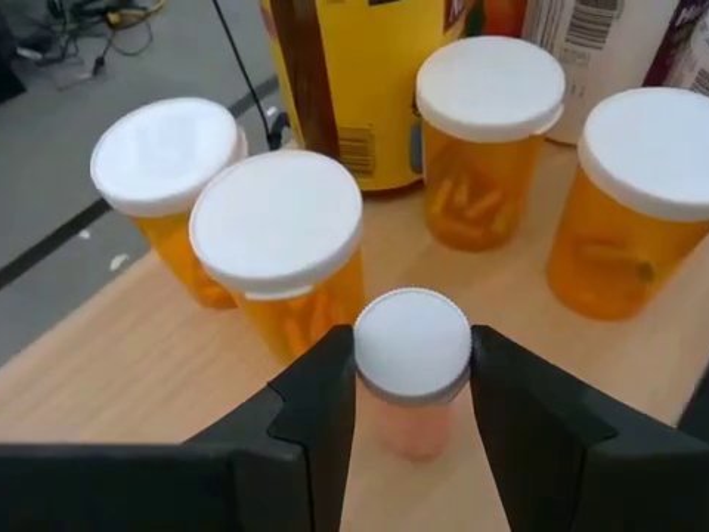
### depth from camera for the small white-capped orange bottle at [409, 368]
Around 103 millimetres.

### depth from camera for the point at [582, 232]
Around 146 millimetres.

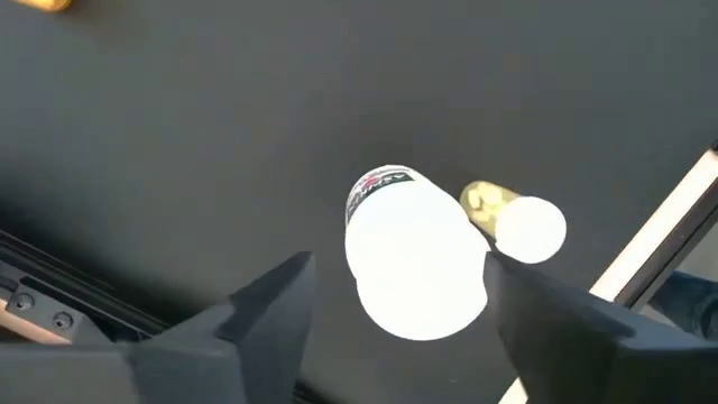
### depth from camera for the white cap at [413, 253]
Around 112 millimetres.

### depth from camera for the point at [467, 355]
Around 229 millimetres.

